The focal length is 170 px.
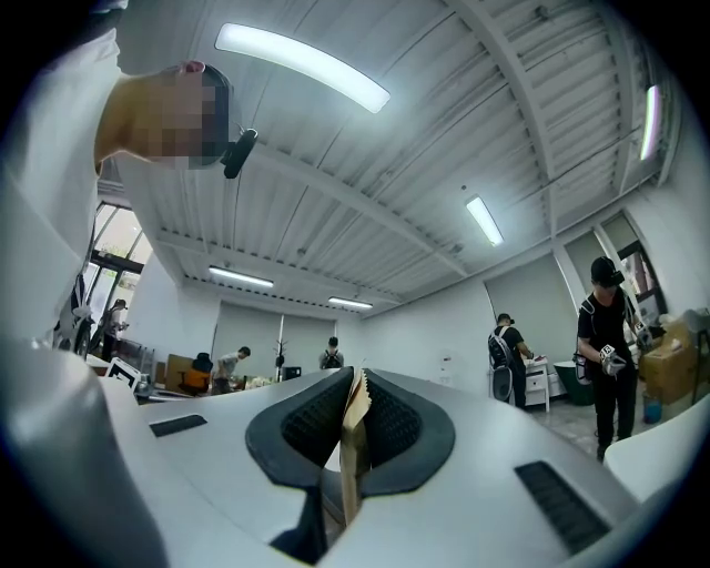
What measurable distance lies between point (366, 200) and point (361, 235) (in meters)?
0.667

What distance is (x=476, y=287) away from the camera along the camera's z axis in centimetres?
318.1

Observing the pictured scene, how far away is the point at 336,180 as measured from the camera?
1.560 metres

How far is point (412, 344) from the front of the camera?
4.052 meters

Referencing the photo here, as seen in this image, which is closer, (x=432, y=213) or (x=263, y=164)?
(x=263, y=164)

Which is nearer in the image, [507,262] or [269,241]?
[269,241]

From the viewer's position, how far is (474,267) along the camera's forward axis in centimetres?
310.3

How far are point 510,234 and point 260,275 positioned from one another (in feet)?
16.161

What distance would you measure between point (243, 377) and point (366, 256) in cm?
413.4

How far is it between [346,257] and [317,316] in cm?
276.0

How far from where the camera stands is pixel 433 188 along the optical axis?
1663 mm

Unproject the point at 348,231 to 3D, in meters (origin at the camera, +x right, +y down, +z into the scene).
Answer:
(-0.116, -0.758, 2.290)

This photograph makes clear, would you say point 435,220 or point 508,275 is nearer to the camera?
point 435,220

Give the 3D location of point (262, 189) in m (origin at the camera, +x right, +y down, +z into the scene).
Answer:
(-1.061, -1.077, 1.583)

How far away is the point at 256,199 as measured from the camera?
1683mm

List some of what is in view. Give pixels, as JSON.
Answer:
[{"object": "long tan flat toothbrush pack", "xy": [352, 445]}]

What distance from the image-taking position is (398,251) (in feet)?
8.998

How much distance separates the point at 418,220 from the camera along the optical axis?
2.111m
